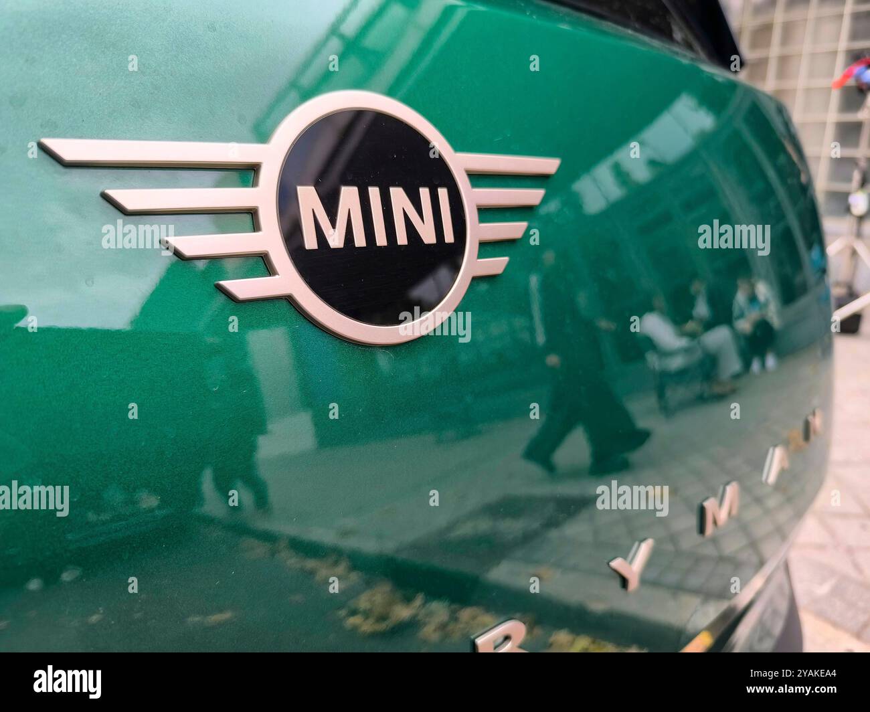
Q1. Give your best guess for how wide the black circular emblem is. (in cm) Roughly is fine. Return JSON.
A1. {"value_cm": 6}

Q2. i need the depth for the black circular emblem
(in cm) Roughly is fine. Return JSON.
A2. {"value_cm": 25}

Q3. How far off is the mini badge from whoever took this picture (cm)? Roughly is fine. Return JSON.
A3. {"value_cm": 25}

